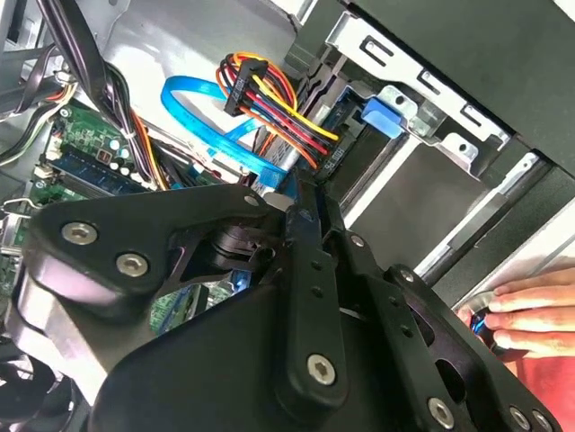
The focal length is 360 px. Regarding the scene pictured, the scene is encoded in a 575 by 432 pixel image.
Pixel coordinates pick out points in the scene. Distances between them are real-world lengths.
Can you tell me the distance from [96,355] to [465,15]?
0.139 meters

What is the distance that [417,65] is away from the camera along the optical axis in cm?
12.6

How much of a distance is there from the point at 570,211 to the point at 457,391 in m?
0.360

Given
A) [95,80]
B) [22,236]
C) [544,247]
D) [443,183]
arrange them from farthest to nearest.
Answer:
[544,247]
[22,236]
[443,183]
[95,80]

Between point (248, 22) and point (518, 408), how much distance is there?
278mm

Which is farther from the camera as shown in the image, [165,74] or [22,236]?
[22,236]

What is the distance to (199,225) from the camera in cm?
9.1

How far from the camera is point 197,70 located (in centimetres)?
28.3

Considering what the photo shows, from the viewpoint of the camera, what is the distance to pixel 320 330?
0.233ft

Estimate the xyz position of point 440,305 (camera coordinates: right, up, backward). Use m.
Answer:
(0.048, -0.028, -0.110)

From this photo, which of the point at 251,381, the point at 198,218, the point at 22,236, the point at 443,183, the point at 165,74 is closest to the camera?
the point at 251,381

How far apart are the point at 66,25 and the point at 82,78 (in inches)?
1.13

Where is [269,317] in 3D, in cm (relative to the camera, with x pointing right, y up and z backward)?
(-0.4, -2.2, -7.8)

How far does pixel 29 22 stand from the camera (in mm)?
204

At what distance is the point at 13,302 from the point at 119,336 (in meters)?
0.025

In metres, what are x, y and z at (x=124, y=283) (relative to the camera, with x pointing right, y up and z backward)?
(-0.030, -0.013, -0.065)

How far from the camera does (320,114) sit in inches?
6.07

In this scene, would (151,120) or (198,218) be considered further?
(151,120)

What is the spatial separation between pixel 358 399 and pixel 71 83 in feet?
0.887

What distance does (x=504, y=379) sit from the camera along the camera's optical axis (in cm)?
8.7

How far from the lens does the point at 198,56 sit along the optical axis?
0.910 feet

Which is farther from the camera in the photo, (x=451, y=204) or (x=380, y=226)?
(x=380, y=226)

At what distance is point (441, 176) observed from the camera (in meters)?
0.213
